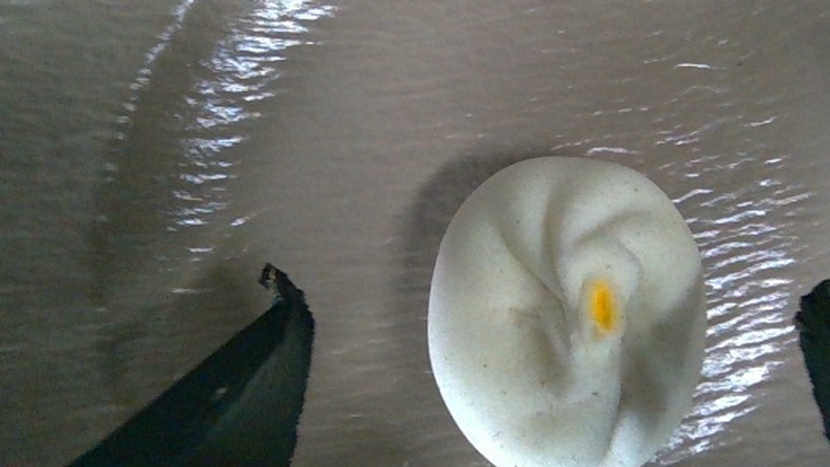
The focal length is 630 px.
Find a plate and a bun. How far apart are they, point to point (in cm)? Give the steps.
Plate: at (467, 32), depth: about 12.6 cm
Bun: at (568, 323), depth: about 9.7 cm
Offset in the image plane: about 5.4 cm
Depth offset = 12.6 - 9.7 = 2.9 cm
Straight-line distance = sqrt(offset in the image plane^2 + depth offset^2) = sqrt(5.4^2 + 2.9^2) = 6.1 cm
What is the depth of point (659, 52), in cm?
13.2
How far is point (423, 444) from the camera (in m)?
0.109
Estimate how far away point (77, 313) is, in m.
0.099
